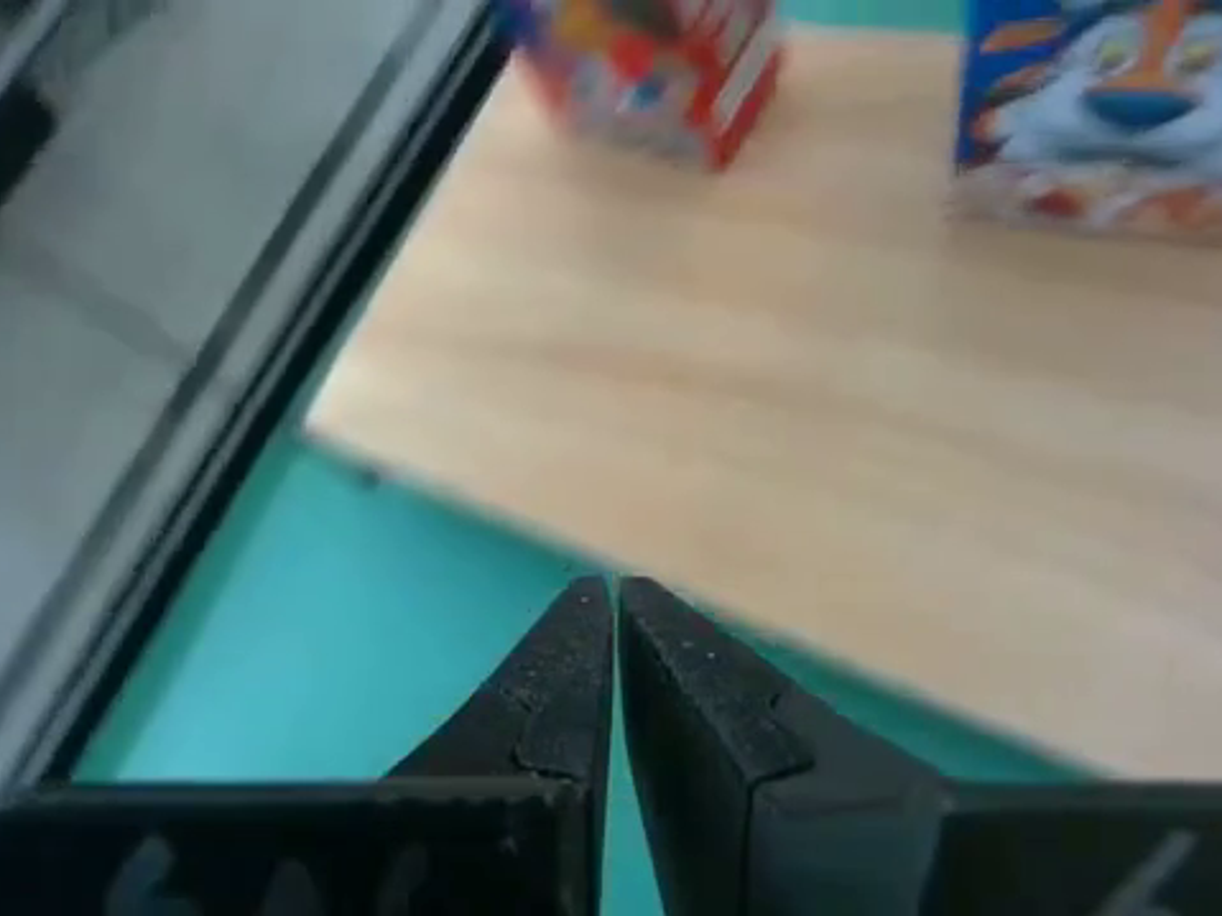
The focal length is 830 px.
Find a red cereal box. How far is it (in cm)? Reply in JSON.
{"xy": [651, 67], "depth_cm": 23.9}
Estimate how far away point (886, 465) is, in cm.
22.0
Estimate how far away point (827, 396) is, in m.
0.233
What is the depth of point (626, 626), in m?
0.090
